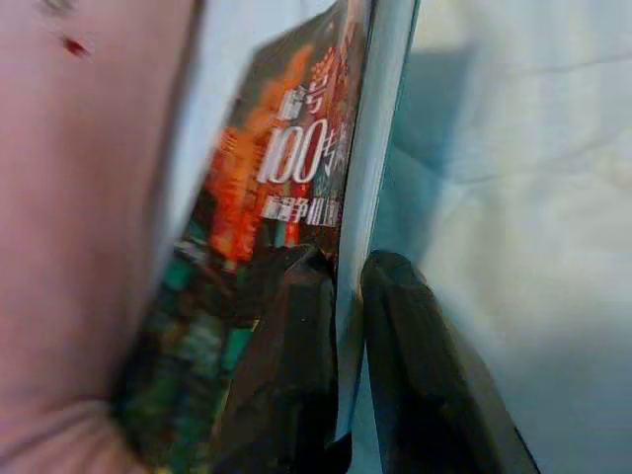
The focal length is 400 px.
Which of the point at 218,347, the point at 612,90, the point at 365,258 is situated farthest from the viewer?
the point at 218,347

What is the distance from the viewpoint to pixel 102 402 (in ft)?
0.58

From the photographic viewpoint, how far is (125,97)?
215mm

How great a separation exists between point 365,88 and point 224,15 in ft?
0.73

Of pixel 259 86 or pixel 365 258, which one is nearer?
pixel 365 258

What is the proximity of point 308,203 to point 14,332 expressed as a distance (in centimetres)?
12.1

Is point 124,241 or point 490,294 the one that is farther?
point 124,241

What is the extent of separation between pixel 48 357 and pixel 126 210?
7.5 cm

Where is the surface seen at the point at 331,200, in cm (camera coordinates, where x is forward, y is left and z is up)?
(11.3, -0.4, 0.9)

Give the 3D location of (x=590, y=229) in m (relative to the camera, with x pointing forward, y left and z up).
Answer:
(0.112, -0.076, 0.001)

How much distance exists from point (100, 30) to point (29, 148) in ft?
0.28

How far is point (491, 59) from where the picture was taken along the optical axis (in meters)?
0.15

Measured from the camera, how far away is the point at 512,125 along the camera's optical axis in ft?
0.44

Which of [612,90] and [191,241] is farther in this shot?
[191,241]

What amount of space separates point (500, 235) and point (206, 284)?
0.396ft

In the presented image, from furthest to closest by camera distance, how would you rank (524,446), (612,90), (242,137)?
(242,137)
(612,90)
(524,446)

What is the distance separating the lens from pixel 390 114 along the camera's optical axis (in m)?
0.10

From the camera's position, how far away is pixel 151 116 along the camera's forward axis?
0.23m

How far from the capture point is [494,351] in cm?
11.1

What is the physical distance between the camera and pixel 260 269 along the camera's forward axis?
0.15 meters

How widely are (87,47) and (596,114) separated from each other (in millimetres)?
228

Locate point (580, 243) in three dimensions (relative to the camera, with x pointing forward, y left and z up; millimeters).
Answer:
(111, -73, -3)

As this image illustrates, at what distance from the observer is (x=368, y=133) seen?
103 millimetres
